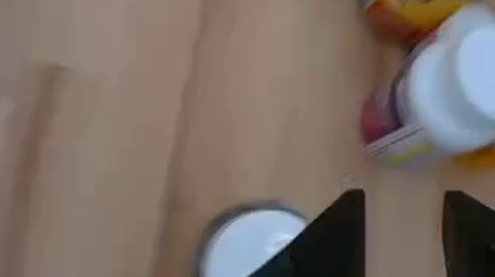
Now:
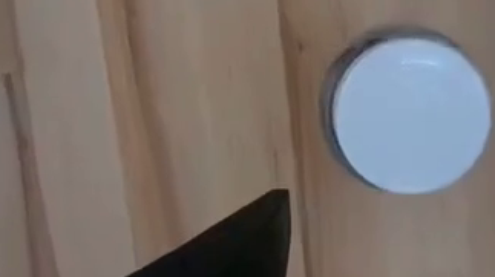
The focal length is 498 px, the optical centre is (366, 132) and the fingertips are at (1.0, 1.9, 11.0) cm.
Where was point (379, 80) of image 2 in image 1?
[250, 239]
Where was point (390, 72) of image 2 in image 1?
[259, 235]
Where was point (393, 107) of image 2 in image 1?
[254, 262]
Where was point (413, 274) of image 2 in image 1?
out of view
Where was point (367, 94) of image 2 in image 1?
[234, 254]
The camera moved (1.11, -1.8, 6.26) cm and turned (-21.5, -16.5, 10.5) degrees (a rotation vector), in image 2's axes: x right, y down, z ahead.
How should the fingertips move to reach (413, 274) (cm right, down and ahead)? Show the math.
In image 1: out of view, so can't triangulate
Estimated depth ≈ 29.9 cm
Right of the camera = (x − centre x) × depth ÷ focal length = (413 − 366) × 29.9 ÷ 498 = 2.8 cm
Down from the camera = (y − centre y) × depth ÷ focal length = (274 − 132) × 29.9 ÷ 498 = 8.5 cm
Offset = (right, down, depth) − fingertips = (2.8, 8.5, 29.9) − (1.0, 1.9, 11.0) = (1.8, 6.6, 18.9) cm
Would closing now pinch that exact spot? no
